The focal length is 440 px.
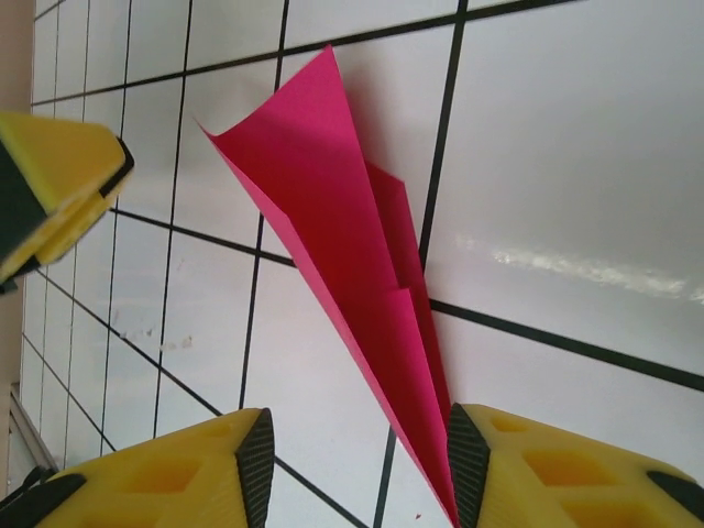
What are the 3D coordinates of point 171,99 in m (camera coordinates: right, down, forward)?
(-0.122, -0.115, 0.292)

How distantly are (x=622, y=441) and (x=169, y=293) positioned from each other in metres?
0.27

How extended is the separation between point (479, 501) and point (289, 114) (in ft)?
0.55

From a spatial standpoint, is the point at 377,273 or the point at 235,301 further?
the point at 235,301

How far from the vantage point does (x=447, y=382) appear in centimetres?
15.4

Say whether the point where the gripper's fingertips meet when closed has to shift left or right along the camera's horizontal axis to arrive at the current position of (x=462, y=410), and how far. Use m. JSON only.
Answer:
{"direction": "right", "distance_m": 0.019}

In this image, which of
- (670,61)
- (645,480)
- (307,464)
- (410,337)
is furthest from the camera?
(307,464)

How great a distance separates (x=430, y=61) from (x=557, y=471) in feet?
0.46

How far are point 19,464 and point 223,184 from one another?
62.0 cm

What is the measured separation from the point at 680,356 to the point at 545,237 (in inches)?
1.82

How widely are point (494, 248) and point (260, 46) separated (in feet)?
0.55

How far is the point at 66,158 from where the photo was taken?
15.2 centimetres

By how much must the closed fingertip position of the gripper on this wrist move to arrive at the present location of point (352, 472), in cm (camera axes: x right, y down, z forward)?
(-0.2, 5.3, 9.2)

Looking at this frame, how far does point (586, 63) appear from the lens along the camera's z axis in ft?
0.40

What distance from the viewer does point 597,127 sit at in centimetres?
12.1

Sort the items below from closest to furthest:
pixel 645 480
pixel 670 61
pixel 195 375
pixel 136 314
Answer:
pixel 645 480, pixel 670 61, pixel 195 375, pixel 136 314

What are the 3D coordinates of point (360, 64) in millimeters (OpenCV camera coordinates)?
(4, -85, 180)

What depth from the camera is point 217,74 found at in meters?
0.25

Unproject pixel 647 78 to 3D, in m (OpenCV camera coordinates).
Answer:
(0.078, -0.050, 0.113)

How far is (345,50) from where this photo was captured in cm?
18.5

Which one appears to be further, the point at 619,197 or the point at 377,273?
the point at 377,273

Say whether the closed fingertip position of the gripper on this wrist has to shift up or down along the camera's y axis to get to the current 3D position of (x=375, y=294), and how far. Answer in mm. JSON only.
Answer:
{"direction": "up", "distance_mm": 25}

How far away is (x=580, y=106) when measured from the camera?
124 mm

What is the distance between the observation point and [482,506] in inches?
2.80

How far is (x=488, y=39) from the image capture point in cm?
14.2

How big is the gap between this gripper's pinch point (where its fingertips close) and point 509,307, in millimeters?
71
